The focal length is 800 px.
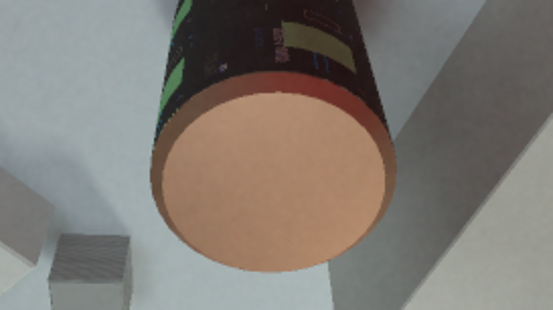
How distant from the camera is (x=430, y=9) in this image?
0.325 meters

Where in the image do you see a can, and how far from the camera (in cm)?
(270, 116), 22.2 cm

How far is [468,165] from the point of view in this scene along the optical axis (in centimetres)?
29.1

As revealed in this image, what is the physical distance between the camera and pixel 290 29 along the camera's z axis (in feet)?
0.796

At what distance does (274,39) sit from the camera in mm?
236

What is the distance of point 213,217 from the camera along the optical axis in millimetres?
242

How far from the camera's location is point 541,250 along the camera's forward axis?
286mm

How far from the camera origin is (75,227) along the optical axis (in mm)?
383

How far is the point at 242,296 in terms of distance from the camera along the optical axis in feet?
1.354

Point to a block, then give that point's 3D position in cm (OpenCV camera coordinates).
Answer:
[92, 282], at (-8.4, 5.8, 35.9)
